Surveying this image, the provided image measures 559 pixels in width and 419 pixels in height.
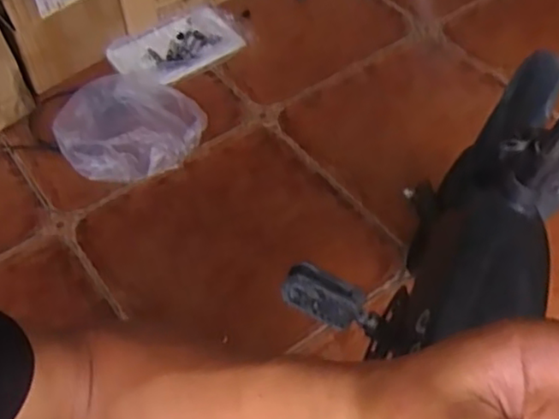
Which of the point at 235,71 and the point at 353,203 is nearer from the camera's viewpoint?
the point at 353,203

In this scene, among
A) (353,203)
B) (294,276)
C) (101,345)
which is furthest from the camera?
(353,203)

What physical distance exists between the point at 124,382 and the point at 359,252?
0.901 metres

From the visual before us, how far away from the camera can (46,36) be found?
4.536 ft

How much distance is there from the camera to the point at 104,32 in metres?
1.451

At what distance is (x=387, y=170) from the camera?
1.375 m

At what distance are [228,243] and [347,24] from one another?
653 millimetres

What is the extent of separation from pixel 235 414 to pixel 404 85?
4.134 feet

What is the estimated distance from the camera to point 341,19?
157.6 cm

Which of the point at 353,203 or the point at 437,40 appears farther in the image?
the point at 437,40

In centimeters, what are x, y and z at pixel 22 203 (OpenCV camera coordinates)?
(-51.0, -1.3, 126.5)

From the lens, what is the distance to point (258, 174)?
1.301 meters

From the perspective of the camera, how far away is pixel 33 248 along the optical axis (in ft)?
3.963

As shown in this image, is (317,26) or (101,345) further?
(317,26)

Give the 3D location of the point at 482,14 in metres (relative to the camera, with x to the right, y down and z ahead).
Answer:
(0.493, -0.474, 1.622)

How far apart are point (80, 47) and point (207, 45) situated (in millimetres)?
287

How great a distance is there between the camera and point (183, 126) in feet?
4.343

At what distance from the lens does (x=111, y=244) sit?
122.9 centimetres

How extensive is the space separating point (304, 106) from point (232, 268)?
0.415 meters

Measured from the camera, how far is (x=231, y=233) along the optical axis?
125.3 centimetres

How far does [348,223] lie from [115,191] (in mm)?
465

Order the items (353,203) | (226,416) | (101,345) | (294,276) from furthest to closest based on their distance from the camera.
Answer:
1. (353,203)
2. (294,276)
3. (101,345)
4. (226,416)

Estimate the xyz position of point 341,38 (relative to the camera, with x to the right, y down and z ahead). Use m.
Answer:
(0.142, -0.398, 1.537)
